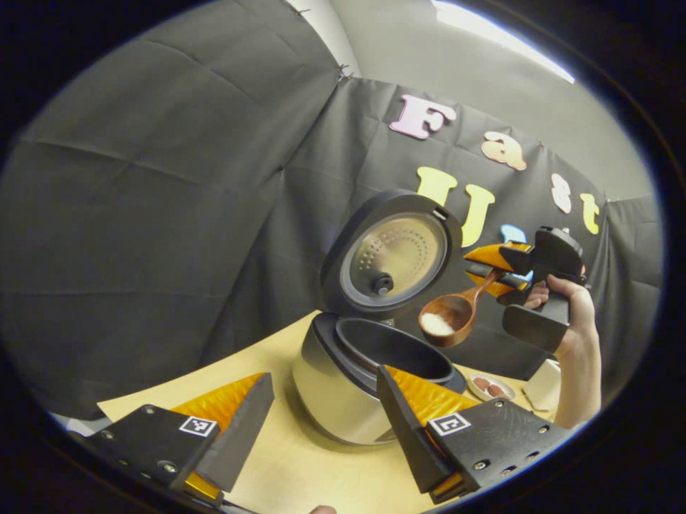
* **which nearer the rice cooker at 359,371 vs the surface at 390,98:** The rice cooker at 359,371
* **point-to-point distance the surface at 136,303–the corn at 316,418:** Corn not visible
